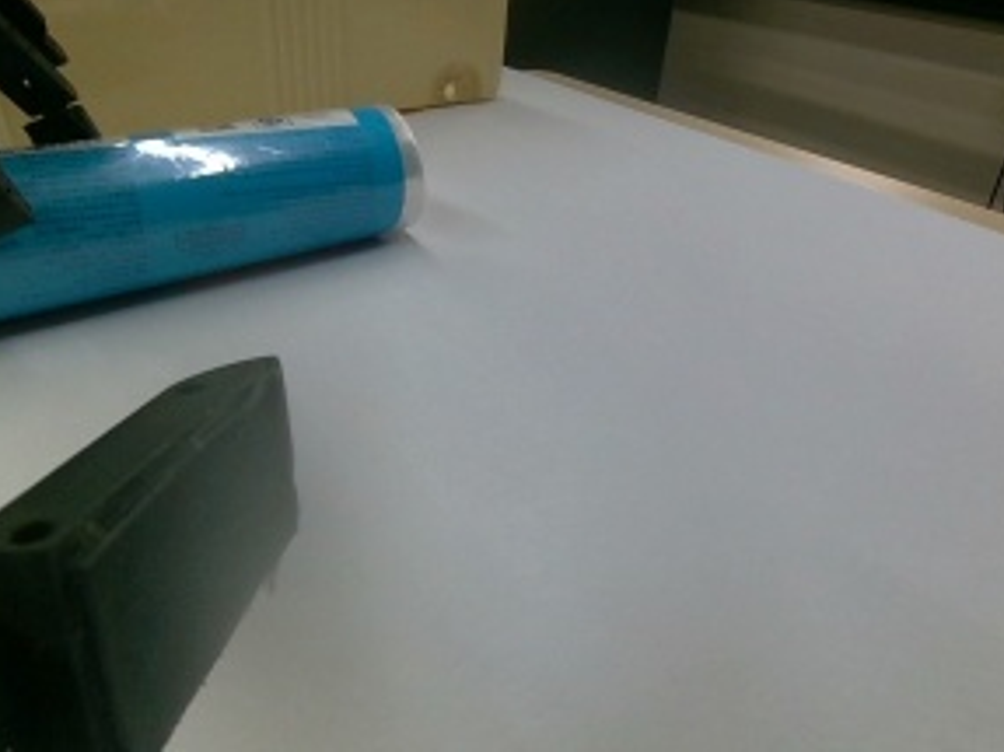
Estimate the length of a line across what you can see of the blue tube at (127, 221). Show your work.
Real span: about 5.2 cm
Edges: (112, 146), (141, 287)
Span in pixels = sqrt((141 - 112)^2 + (287 - 146)^2) = 144 px
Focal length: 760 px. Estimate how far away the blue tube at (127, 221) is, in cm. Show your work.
Distance = focal length * real span / span in pixels = 760 * 5.2 / 144 = 27.4 cm
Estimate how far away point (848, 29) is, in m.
1.589
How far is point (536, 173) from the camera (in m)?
0.456
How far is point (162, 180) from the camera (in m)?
0.282
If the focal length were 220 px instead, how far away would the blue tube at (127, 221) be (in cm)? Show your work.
Distance = focal length * real span / span in pixels = 220 * 5.2 / 144 = 7.9 cm
